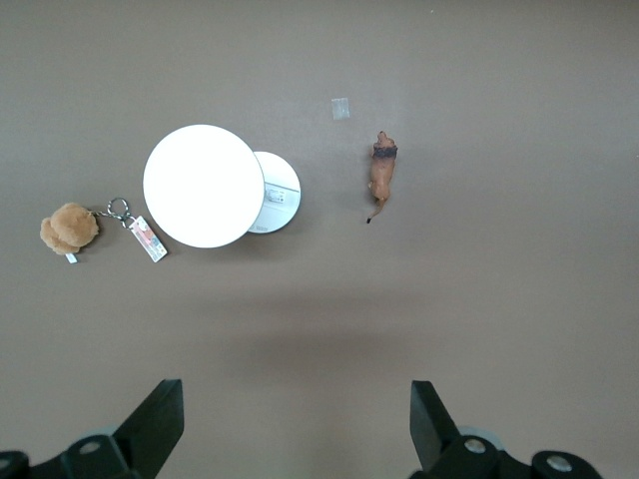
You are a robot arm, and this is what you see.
**Question:** Can you estimate how wide the round disc @ (202, 187) actually is?
**Answer:** 117 millimeters.

**Question:** checking depth order, the round disc @ (202, 187) or the fluffy brown plush keychain @ (69, 229) nearer the camera?
**Answer:** The round disc.

